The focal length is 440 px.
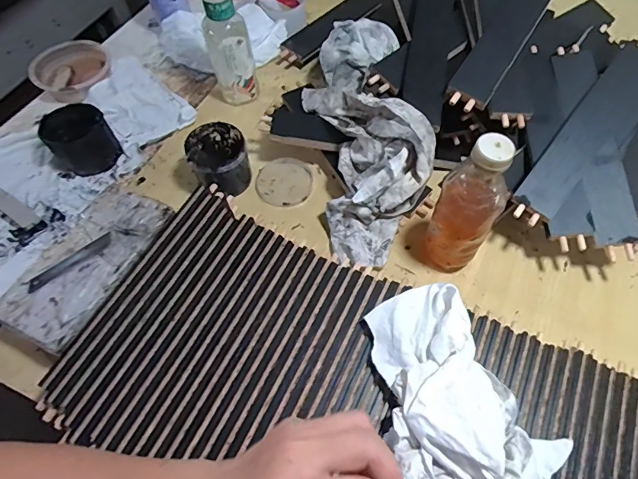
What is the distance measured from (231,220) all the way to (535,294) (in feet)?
1.32

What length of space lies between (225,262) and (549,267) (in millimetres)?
424

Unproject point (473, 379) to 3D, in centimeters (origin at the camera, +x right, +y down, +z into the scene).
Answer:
(14.7, 13.3, 40.2)

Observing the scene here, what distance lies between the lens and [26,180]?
65.8 centimetres

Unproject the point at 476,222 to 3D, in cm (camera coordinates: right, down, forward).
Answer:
(17.3, -1.9, 46.4)

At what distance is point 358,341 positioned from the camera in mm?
479

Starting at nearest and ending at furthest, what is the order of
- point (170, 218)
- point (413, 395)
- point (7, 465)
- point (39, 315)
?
point (7, 465), point (413, 395), point (39, 315), point (170, 218)

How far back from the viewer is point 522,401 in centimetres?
43.5

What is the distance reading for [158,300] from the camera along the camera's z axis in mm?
507

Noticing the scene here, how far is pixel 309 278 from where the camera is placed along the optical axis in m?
0.52

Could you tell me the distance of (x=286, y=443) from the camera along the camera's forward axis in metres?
0.26

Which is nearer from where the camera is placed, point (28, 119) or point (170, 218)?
point (170, 218)

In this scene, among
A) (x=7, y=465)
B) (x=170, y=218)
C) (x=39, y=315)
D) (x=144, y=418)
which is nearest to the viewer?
(x=7, y=465)

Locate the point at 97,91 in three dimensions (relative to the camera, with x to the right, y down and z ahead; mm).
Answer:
(-348, -234, 730)

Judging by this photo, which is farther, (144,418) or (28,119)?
(28,119)

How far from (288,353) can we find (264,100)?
44.3 centimetres

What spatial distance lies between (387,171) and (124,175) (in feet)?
1.28

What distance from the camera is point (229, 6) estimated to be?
610 millimetres

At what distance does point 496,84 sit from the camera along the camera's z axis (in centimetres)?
55.4

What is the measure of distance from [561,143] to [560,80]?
128 mm

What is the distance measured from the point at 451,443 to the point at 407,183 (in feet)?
0.98

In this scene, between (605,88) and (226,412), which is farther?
(605,88)

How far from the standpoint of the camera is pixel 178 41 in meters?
0.78
